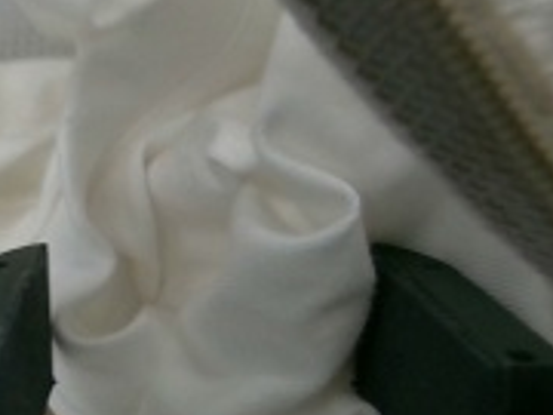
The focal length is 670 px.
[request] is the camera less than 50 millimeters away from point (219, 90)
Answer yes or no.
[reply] No
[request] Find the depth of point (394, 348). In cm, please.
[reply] Approximately 8.8 centimeters
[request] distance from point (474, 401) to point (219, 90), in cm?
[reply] Approximately 5.4 centimeters
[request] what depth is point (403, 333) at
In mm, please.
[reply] Approximately 86 millimeters
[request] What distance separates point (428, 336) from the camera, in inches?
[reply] Approximately 3.2 inches
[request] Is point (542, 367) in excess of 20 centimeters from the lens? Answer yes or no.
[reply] No
